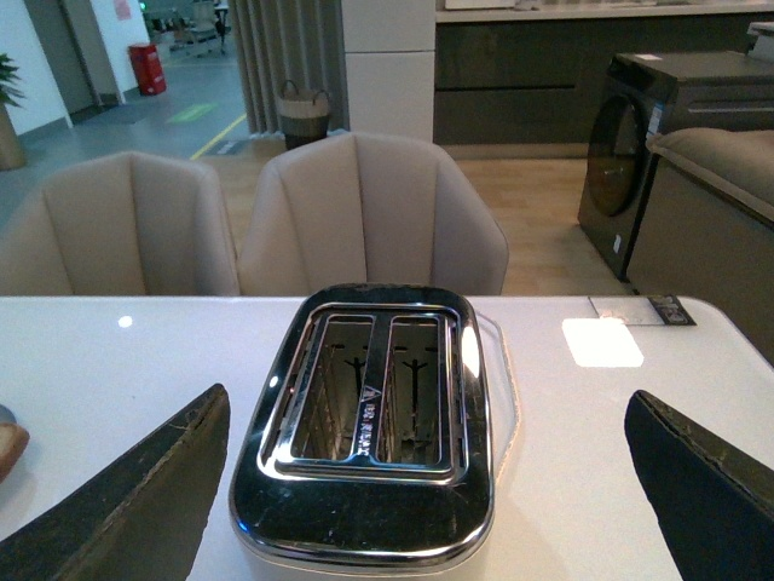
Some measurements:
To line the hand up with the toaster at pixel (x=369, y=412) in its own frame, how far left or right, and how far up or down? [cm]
left 1.9 centimetres, down 14.5 centimetres

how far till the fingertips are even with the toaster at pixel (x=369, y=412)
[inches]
5.9 inches

